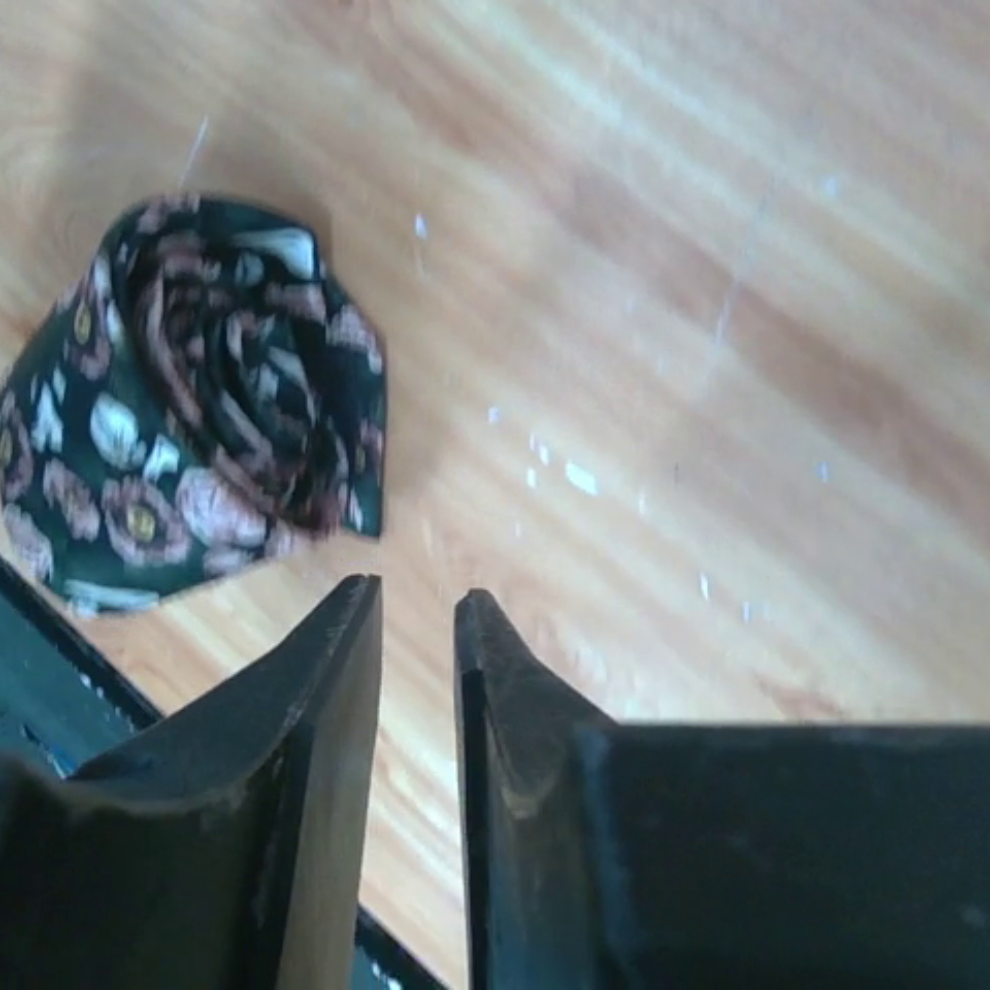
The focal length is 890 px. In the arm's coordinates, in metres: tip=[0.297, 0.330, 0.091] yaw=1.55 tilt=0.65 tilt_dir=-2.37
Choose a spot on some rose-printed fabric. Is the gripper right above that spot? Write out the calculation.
Rose-printed fabric: at (192, 382)
Going straight down, the gripper lands at: (580, 446)
Gap right in the picture ~ -0.077 m
Gap up in the picture ~ 0.017 m
Picture right, in the arm's axes = (cos(yaw), sin(yaw)) = (cos(1.55), sin(1.55)) = (0.021, 1.000)
Picture up, in the arm's axes = (-sin(yaw), cos(yaw)) = (-1.000, 0.021)
Move = gap right * picture right + gap up * picture up = -0.077 * (0.021, 1.000) + 0.017 * (-1.000, 0.021) = (-0.019, -0.077) m
Goal = tip + move = (0.297, 0.330) + (-0.019, -0.077) = (0.278, 0.253) m
Distance to move = sqrt((-0.019)**2 + (-0.077)**2) = 0.079 m
Lined up (within 0.02 m)? 0.079 >= 0.02, so no
